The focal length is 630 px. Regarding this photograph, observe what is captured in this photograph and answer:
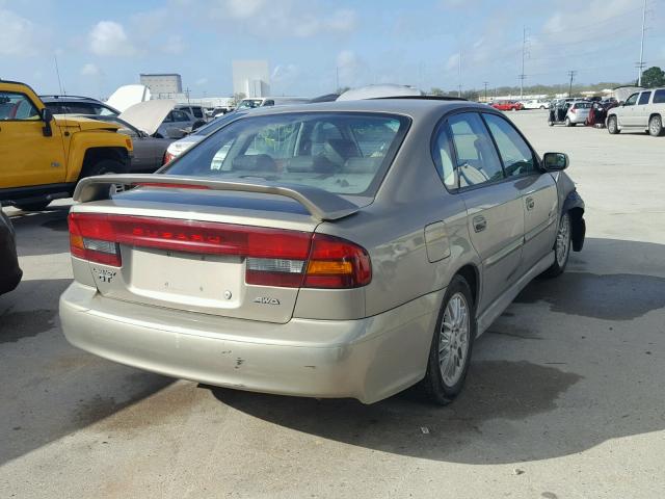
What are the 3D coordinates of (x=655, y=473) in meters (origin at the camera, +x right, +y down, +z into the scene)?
(1.42, 0.98, 2.78)

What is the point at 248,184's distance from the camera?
2699 mm

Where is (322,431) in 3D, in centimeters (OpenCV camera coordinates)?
(-5, 91, 317)

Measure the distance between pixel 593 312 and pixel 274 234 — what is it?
3320 mm

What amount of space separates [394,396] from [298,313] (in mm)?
1106

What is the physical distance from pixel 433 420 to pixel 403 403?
23 cm

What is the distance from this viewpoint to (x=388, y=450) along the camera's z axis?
299 centimetres

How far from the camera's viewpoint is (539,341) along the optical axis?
4344 mm

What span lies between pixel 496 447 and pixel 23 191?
7.59 meters

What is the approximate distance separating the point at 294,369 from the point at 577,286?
12.6ft

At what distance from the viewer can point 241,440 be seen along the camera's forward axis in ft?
10.2

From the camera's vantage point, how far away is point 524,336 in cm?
444

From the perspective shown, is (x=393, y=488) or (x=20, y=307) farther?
(x=20, y=307)

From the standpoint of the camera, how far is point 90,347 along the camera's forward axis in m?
3.10

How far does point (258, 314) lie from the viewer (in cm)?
269

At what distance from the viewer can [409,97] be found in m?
4.43

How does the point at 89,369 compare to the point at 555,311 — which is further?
the point at 555,311

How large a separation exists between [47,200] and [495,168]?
6.94 metres

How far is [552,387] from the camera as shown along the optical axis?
11.9 ft

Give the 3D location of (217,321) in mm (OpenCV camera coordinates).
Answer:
(-499, 314, 2754)

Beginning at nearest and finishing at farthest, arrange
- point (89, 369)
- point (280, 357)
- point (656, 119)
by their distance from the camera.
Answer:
1. point (280, 357)
2. point (89, 369)
3. point (656, 119)

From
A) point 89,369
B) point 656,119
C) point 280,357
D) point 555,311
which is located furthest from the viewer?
point 656,119

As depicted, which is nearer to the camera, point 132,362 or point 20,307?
point 132,362
